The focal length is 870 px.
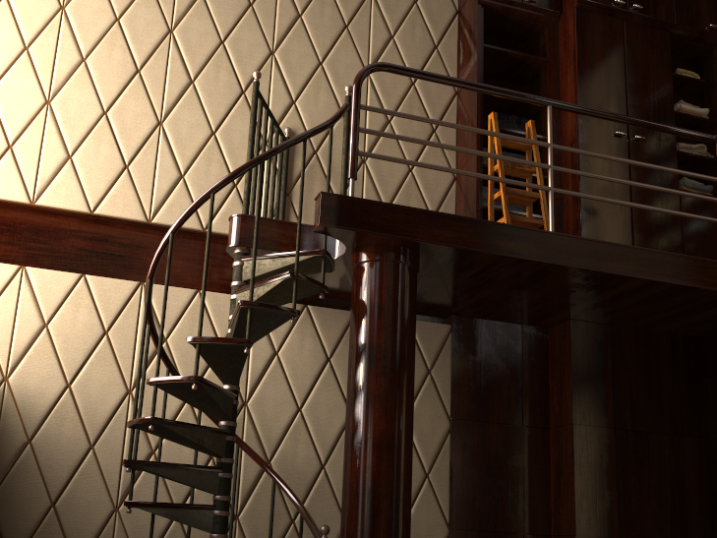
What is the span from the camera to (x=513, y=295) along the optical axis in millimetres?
4722

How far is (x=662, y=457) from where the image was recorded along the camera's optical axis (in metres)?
5.06

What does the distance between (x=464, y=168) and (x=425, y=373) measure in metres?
1.28

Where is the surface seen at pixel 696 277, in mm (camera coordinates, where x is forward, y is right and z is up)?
(4480, 1702, -47)

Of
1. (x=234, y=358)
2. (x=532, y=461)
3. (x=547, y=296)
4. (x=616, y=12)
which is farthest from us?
(x=616, y=12)

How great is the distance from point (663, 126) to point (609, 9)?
1237 millimetres

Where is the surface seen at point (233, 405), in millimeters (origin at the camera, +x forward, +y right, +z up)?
(3957, -573, -627)

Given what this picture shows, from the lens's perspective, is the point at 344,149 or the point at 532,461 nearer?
the point at 344,149

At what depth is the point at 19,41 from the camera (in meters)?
4.71

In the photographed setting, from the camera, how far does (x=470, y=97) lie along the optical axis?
5406mm

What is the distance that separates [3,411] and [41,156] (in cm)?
136

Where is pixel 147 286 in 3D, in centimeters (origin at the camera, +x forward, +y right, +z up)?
(400, -98, -8)

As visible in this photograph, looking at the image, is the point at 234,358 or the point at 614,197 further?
the point at 614,197

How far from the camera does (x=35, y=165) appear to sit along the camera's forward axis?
4.55 m

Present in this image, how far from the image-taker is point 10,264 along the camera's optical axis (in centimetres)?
446

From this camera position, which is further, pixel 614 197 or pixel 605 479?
pixel 614 197

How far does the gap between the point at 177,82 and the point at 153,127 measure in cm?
32

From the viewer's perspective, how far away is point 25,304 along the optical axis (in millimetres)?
4329

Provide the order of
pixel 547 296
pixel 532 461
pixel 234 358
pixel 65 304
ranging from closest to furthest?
1. pixel 234 358
2. pixel 65 304
3. pixel 547 296
4. pixel 532 461

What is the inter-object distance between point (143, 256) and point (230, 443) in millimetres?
1318

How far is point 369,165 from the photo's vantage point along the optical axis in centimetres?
524

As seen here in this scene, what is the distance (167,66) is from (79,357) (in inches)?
69.1

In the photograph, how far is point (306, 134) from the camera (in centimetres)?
406
